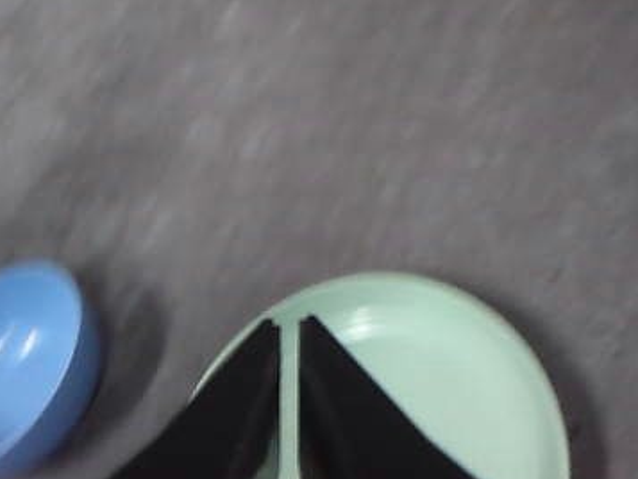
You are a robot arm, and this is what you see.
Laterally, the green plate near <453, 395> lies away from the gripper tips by 82 mm right.
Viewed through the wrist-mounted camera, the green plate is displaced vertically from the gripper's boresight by 184 mm down.
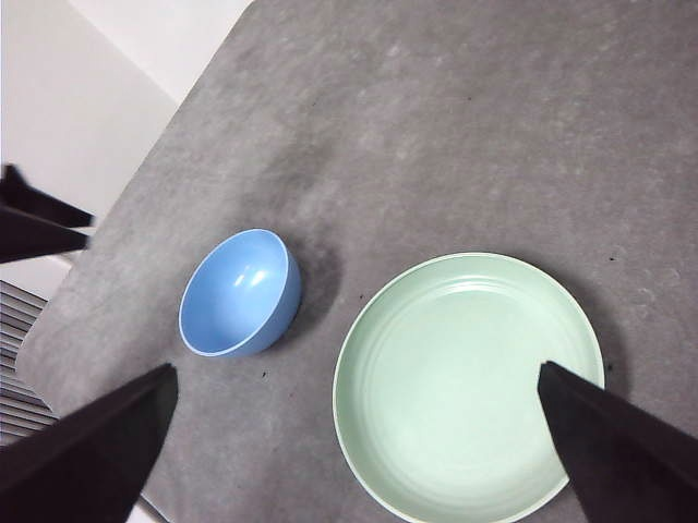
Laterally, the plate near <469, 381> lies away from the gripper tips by 83 mm right.
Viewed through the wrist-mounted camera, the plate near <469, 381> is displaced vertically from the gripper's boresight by 145 mm down.
